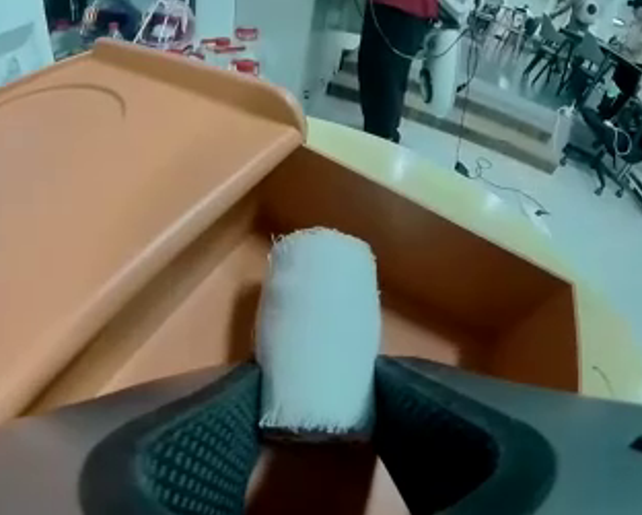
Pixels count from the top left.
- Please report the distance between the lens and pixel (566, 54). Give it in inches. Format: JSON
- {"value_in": 94.9}
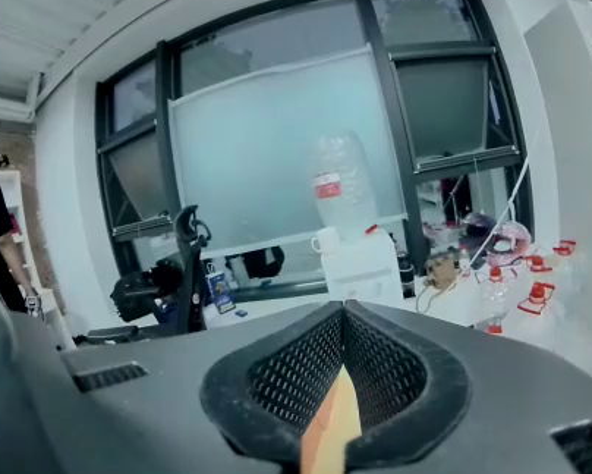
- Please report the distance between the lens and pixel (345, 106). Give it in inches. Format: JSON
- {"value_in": 49.5}
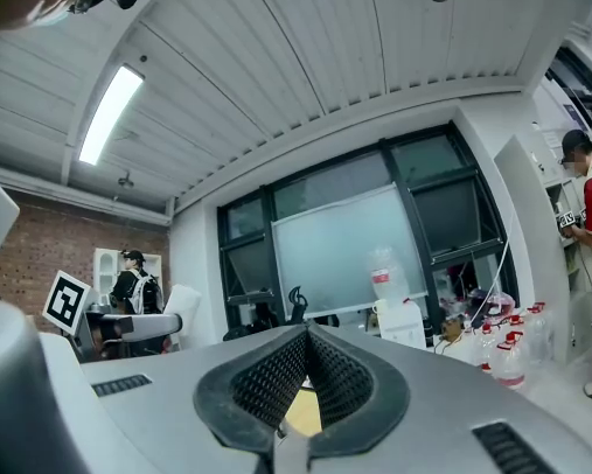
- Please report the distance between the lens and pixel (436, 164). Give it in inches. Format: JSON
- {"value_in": 61.9}
